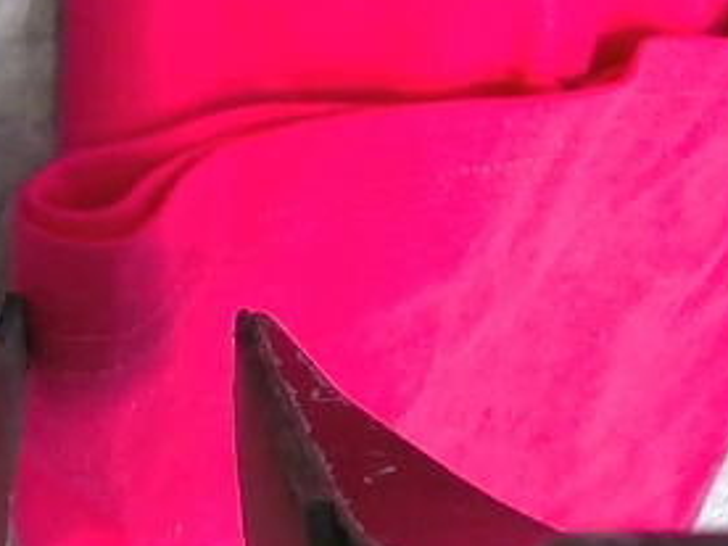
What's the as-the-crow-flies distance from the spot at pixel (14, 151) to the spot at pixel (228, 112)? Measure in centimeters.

The 3D distance between the spot at pixel (14, 151) and the spot at pixel (228, 112) comes to 3.4cm.

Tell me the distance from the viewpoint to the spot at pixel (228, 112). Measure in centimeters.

Looking through the camera, the spot at pixel (228, 112) is about 16.1cm away.

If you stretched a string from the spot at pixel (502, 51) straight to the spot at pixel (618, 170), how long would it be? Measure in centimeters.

distance from the spot at pixel (502, 51) to the spot at pixel (618, 170) is roughly 6.3cm

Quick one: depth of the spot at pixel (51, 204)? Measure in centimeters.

Relative to the camera, the spot at pixel (51, 204) sits at a depth of 14.6cm.

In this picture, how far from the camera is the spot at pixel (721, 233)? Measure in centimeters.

Judging by eye, the spot at pixel (721, 233) is 29.7cm from the camera.

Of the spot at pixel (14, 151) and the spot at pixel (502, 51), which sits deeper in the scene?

Depth comparison of the spot at pixel (14, 151) and the spot at pixel (502, 51): the farther is the spot at pixel (502, 51).

